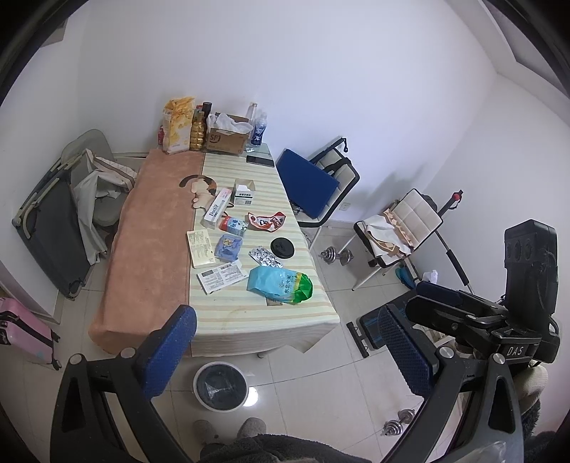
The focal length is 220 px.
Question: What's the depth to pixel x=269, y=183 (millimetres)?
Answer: Close to 1080 millimetres.

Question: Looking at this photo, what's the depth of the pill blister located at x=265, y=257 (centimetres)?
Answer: It's 76.6 centimetres away.

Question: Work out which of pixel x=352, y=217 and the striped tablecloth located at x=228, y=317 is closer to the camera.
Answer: The striped tablecloth located at x=228, y=317 is closer to the camera.

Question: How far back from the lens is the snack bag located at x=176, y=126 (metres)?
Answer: It's roughly 0.893 metres from the lens.

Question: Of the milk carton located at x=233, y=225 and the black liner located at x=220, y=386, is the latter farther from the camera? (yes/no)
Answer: yes

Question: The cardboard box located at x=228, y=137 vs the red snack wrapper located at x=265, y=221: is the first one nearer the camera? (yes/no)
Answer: no

